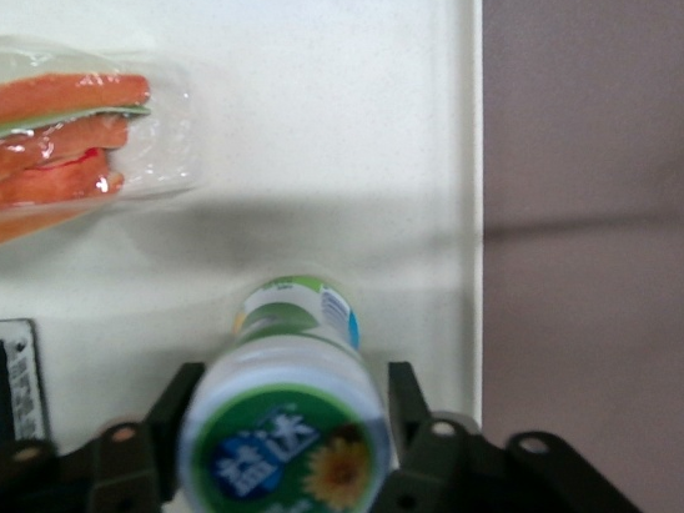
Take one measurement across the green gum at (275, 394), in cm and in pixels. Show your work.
Physical size ≈ 4.6 cm
Edge pixels: (194, 394), (377, 394)
Size in pixels = 377 - 194 = 183 px
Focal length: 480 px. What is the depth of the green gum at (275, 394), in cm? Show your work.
Distance from the camera = focal length × physical size / size in pixels = 480 × 4.6 / 183 = 12.1 cm
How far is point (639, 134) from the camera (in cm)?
19.3
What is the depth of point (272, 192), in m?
0.193
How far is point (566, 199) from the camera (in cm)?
19.7
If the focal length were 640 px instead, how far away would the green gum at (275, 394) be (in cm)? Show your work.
Distance from the camera = focal length × physical size / size in pixels = 640 × 4.6 / 183 = 16.1 cm
